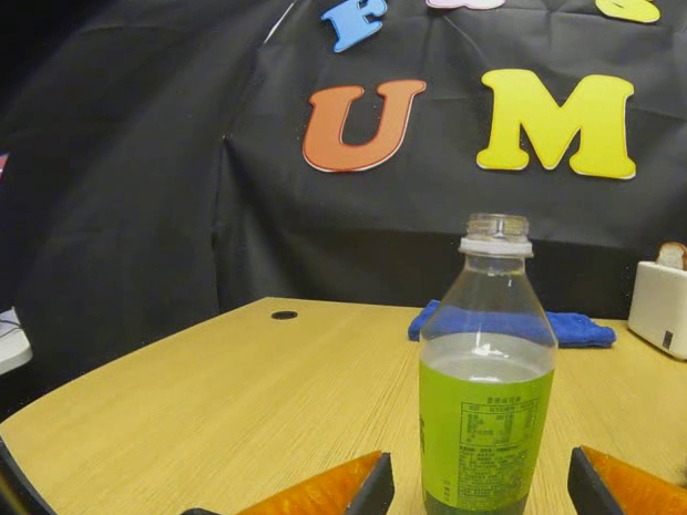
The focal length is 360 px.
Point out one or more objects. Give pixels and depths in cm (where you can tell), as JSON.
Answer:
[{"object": "uncapped water bottle", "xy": [483, 385]}, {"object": "wooden table", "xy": [212, 430], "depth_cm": 28.3}]

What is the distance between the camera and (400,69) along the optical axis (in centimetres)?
75.8

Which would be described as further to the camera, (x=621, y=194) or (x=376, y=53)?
(x=376, y=53)

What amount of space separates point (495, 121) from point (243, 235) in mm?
671

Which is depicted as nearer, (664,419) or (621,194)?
(664,419)

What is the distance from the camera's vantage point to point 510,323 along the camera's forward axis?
0.115 metres

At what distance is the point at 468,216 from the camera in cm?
65.9

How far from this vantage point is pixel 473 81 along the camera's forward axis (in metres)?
0.668

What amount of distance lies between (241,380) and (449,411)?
13.26 inches

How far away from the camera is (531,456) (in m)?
0.113

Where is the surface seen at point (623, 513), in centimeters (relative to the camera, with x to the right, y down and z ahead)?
(7.7, 8.8, 5.4)

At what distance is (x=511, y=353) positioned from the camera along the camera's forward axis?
0.111 m

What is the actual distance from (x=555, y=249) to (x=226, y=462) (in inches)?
25.12

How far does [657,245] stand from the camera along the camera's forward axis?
487mm

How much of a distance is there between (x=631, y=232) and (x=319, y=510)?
2.337 feet

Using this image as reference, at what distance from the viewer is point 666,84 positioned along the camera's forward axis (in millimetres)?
465

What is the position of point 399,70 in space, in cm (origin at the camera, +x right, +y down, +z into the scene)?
(8.4, -52.4, 75.9)

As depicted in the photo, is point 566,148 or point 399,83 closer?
point 566,148
